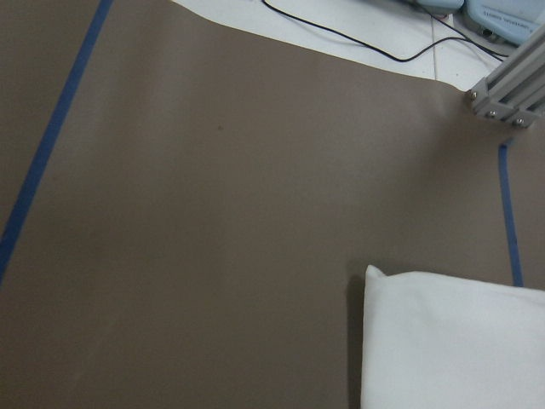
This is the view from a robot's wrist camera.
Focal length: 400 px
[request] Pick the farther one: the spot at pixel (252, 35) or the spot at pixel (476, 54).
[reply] The spot at pixel (476, 54), it's more distant.
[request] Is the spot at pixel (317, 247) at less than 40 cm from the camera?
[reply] yes
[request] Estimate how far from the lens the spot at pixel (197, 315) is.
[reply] Around 26.9 cm.
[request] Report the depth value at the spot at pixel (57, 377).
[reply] Approximately 23.7 cm.
